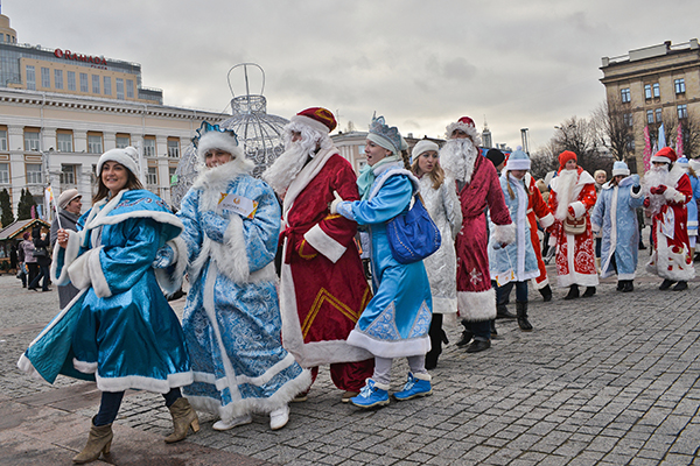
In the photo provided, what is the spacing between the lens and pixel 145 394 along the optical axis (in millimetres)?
4754

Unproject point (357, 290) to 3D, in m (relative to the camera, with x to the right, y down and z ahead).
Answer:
(0.05, 0.40, 4.14)

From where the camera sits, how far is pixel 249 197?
3.80 m

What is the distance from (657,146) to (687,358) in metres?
11.2

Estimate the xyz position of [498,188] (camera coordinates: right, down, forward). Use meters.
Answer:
(1.36, -0.41, 5.46)

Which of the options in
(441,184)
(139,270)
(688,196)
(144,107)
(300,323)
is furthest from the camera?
(144,107)

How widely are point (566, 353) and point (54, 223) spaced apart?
5432 mm

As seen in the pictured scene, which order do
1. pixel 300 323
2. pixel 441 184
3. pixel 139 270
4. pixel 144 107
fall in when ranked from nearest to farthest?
pixel 139 270 < pixel 300 323 < pixel 441 184 < pixel 144 107

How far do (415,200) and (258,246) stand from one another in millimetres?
1145

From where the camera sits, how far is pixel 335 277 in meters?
4.07

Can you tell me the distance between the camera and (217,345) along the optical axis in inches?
143

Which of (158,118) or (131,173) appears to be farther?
(158,118)

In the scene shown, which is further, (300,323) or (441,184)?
(441,184)

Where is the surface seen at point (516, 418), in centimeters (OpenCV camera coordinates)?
(96, 108, 346)

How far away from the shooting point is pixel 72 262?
3453 mm

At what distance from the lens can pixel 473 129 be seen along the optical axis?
17.9 feet

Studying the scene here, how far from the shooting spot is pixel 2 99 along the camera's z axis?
160 ft

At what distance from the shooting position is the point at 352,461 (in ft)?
9.77

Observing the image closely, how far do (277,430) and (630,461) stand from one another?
1934 mm

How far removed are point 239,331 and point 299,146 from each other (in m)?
1.38

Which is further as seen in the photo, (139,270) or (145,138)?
(145,138)

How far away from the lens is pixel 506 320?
275 inches

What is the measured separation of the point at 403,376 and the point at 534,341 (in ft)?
5.37
